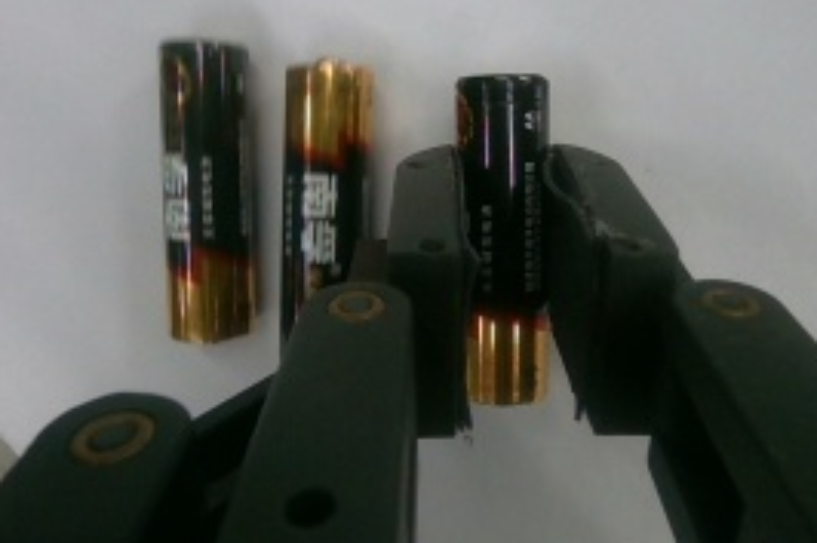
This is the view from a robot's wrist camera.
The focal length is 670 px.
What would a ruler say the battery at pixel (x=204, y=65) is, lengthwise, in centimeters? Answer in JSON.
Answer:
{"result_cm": 5}
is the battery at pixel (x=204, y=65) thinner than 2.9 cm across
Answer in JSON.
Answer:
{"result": true}
